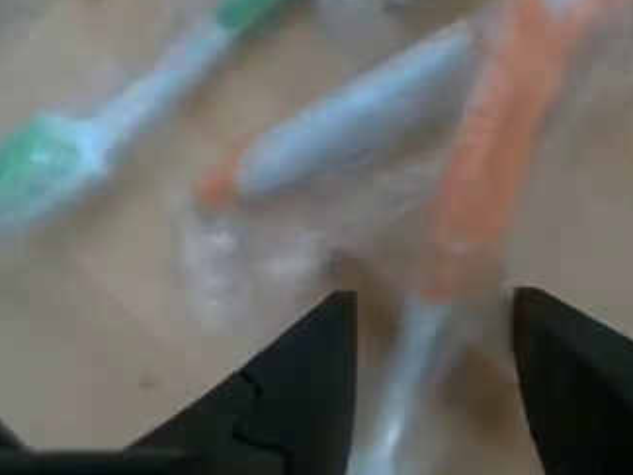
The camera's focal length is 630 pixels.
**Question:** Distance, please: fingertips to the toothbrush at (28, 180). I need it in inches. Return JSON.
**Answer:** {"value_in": 3.6}

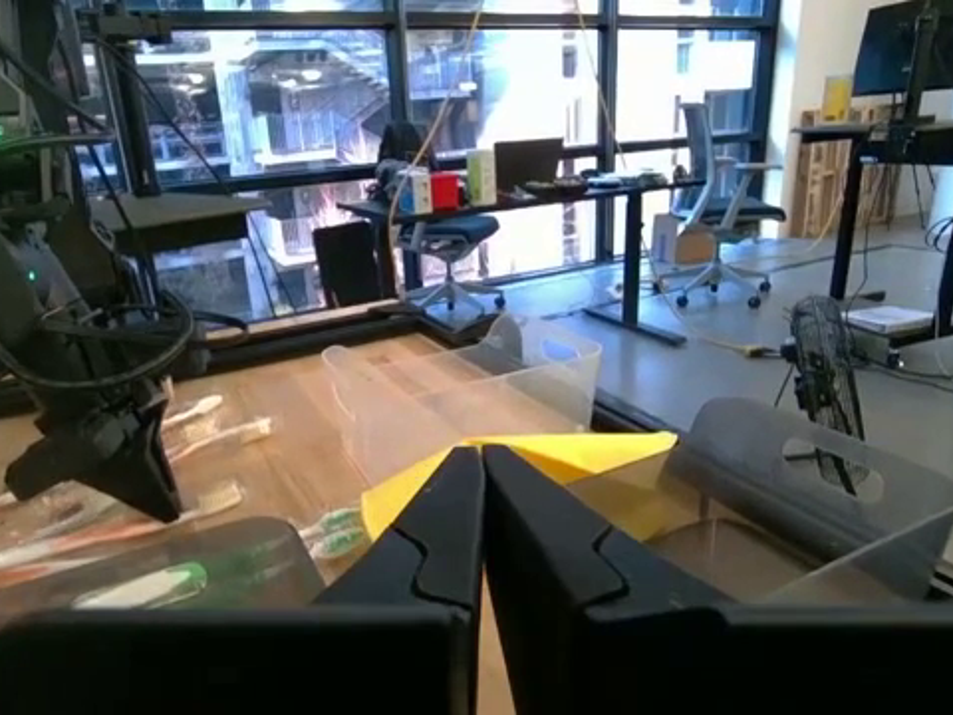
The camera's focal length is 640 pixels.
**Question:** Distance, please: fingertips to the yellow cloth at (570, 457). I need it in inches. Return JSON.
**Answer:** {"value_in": 12.9}

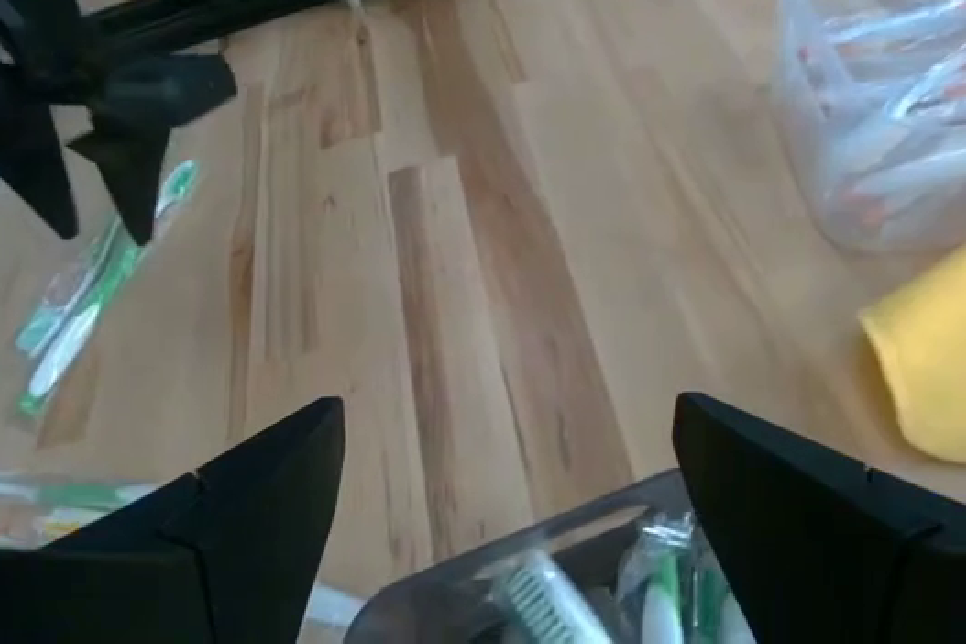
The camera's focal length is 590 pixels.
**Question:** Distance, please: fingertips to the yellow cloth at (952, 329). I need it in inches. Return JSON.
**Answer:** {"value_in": 7.7}

